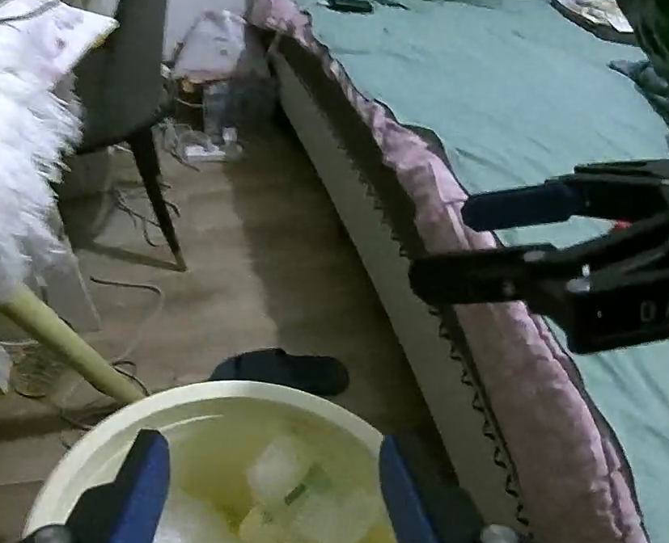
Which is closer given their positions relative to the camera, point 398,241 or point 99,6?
point 398,241

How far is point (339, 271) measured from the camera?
3.823 ft

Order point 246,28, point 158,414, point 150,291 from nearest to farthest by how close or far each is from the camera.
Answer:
1. point 158,414
2. point 150,291
3. point 246,28

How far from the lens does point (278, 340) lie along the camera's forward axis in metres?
1.02

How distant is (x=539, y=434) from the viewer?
0.48 meters

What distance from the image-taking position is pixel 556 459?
454 millimetres

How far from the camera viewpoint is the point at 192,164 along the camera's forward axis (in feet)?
4.67

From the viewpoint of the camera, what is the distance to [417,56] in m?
0.98

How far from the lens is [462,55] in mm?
1023

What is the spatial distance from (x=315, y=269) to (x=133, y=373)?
47.8 cm

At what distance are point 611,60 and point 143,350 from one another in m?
1.50

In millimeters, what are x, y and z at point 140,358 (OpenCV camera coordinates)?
(-395, 175, 949)

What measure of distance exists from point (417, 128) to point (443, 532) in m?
0.73

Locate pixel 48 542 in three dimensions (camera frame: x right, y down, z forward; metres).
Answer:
(-0.048, 0.046, 0.065)

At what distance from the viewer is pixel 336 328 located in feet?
3.45

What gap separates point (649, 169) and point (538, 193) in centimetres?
5.7

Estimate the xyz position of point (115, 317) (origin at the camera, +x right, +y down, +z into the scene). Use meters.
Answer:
(-0.479, 0.096, 1.012)

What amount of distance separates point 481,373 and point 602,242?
1.576 ft

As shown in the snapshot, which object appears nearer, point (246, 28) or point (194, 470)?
point (194, 470)

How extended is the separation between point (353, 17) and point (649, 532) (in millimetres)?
1184

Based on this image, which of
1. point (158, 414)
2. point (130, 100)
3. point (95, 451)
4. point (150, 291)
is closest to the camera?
point (95, 451)

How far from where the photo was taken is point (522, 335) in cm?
51.1
